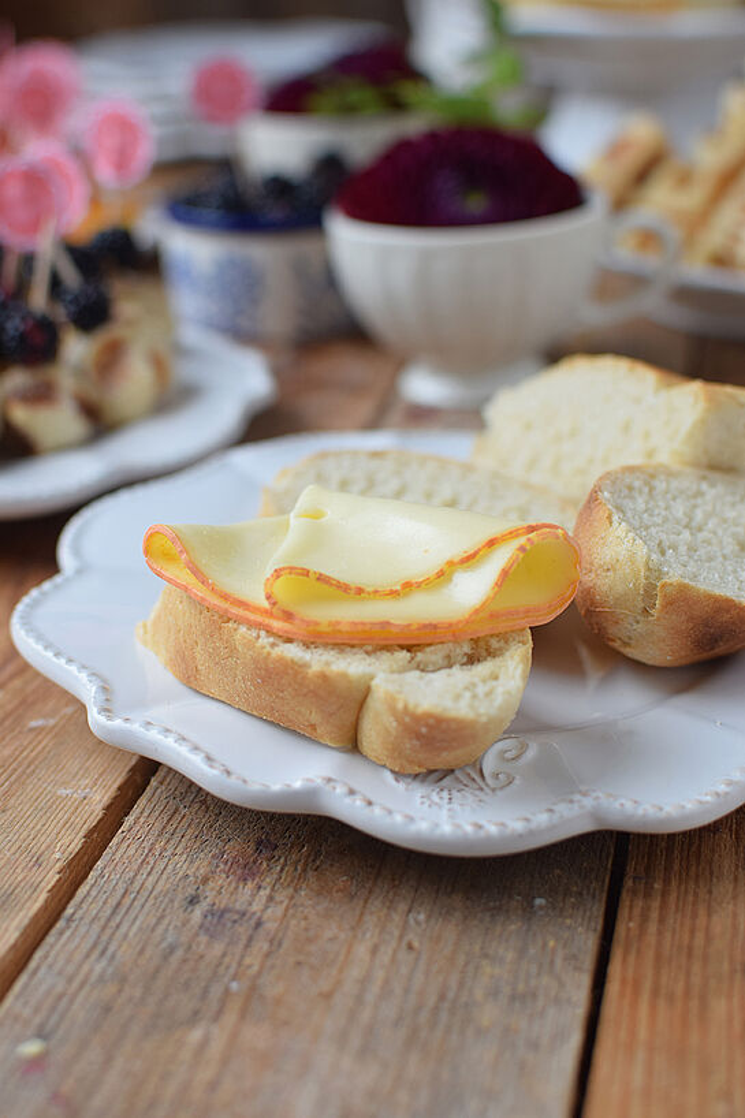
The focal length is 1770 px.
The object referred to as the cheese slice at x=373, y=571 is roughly 0.105 metres long.
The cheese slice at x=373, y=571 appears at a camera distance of 0.432 metres.
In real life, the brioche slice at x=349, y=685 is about 0.091 metres long.
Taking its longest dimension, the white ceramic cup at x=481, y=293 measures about 0.111 metres.
